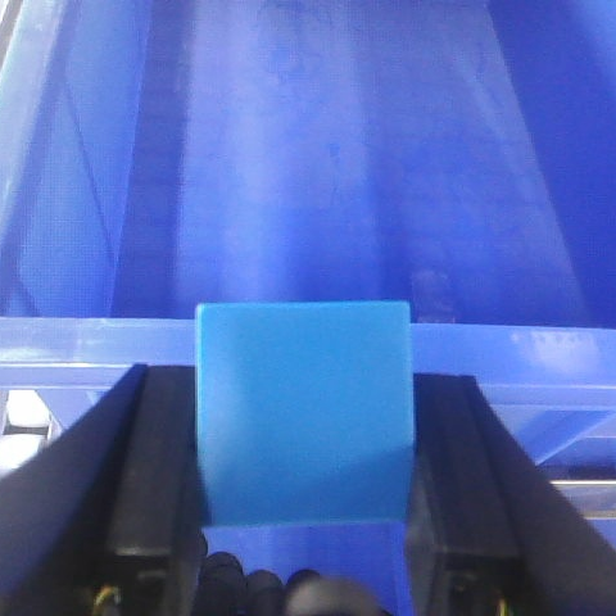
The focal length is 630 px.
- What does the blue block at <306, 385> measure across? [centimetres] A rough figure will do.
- about 3 centimetres
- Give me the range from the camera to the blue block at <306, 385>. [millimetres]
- about 99 millimetres
